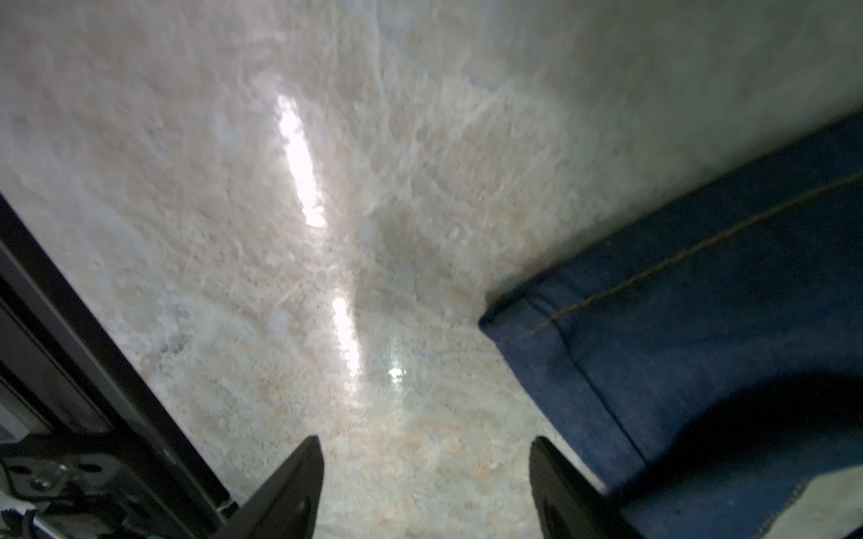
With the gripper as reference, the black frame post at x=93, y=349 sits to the left.
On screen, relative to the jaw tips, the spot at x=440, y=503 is lower.
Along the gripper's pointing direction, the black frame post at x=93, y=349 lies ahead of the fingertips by 2.9 cm.
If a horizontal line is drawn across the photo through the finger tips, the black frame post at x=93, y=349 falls above it.
